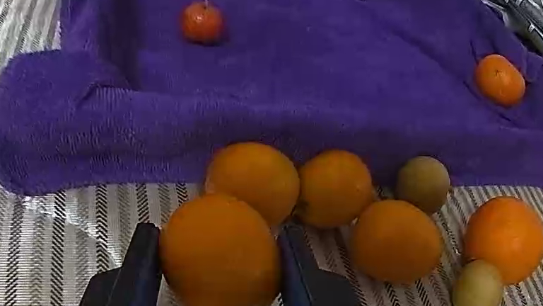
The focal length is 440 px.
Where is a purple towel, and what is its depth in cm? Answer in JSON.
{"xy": [297, 66], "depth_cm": 24.4}
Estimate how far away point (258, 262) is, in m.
0.104
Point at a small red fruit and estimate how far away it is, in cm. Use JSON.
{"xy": [203, 22], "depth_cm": 22.7}
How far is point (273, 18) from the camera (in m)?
0.276
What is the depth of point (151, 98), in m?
0.149
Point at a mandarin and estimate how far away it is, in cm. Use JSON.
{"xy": [500, 80], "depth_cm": 25.9}
